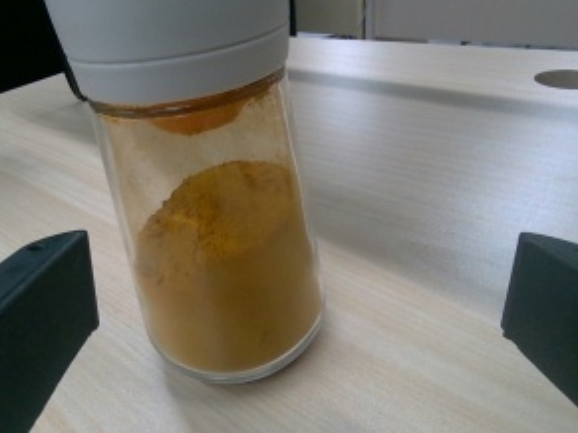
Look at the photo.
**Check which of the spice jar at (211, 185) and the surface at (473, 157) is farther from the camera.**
surface at (473, 157)

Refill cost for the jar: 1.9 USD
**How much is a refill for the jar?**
1.9 USD

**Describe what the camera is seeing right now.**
A clear container with a pale grey-white top and yellow-brown powder inside stands on a light wood-grain surface. Dark gripper fingers show at the left and right edges. A round hole in the surface is visible toward the upper right.

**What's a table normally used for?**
Working or putting things on

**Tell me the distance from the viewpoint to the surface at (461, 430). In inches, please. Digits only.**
5.9

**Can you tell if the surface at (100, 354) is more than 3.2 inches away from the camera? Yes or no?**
yes

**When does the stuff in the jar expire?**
I can't tell the expiry date from this photo.

